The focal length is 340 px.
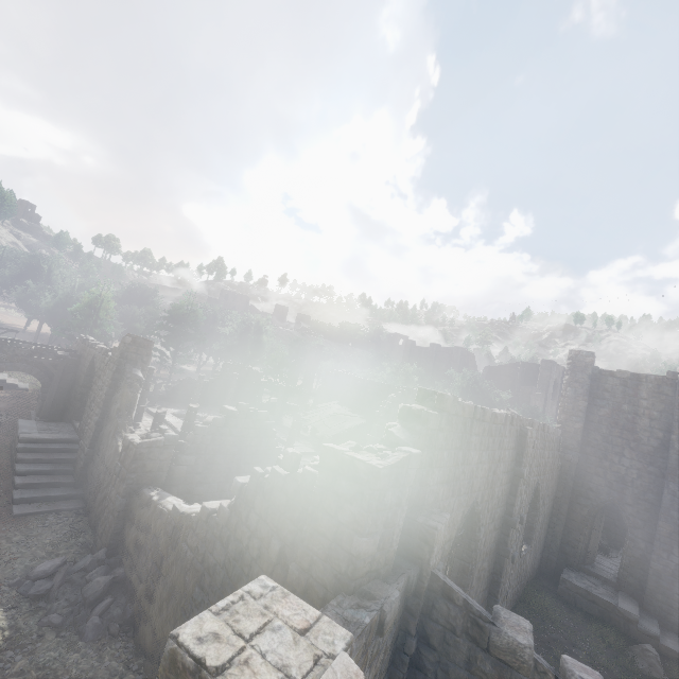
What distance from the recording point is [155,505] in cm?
1083

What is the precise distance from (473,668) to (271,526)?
451cm

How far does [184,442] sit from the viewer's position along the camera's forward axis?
1390 cm

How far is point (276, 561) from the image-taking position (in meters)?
6.84

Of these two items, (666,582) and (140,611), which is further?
(666,582)

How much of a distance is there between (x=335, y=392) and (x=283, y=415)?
34.8 feet

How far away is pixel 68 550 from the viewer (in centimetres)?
1220

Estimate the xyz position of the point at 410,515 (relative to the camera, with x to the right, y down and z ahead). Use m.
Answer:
(1.48, 3.68, 7.11)

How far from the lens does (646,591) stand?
16656mm

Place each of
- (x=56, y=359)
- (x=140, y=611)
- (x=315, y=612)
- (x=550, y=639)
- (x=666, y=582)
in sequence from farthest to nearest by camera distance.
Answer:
(x=56, y=359) > (x=666, y=582) > (x=550, y=639) > (x=140, y=611) > (x=315, y=612)

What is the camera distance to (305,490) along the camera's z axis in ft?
22.5

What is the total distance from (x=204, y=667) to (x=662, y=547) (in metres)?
23.2

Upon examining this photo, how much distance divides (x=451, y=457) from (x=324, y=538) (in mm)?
3997

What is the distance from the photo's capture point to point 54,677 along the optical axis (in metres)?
8.16

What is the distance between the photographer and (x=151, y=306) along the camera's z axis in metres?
59.7

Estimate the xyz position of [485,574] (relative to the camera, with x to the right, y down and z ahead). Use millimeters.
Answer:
(5076, 8176, 11812)

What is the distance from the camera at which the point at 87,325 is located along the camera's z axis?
31.4 m

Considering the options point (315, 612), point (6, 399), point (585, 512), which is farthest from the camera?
point (6, 399)

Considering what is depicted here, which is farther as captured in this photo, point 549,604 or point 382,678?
point 549,604

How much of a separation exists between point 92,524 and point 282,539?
11400 mm

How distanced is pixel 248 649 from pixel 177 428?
72.6ft

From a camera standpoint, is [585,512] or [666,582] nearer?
[666,582]

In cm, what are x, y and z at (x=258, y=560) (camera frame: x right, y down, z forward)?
(-175, 476, 730)
